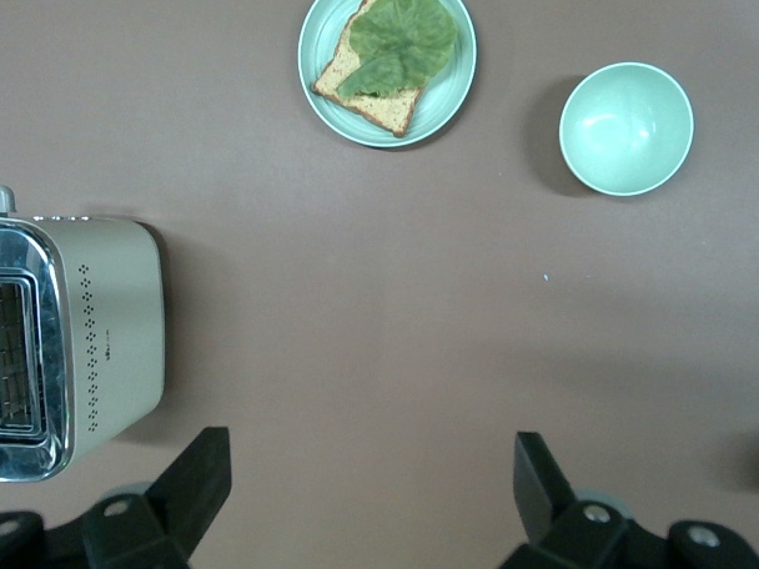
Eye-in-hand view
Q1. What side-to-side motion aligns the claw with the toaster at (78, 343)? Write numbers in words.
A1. Left: thirty centimetres

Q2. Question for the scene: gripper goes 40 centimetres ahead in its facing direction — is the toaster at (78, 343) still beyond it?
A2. No

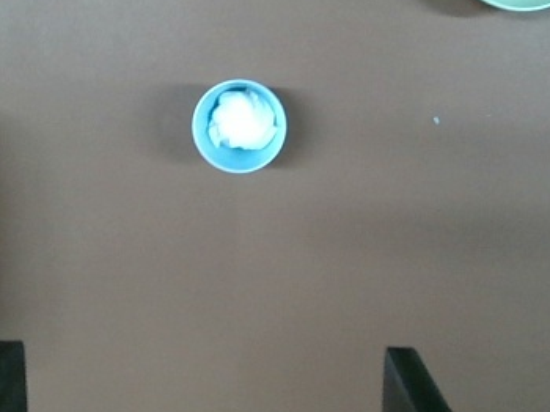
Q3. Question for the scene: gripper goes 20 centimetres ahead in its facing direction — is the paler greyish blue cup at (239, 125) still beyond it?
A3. Yes

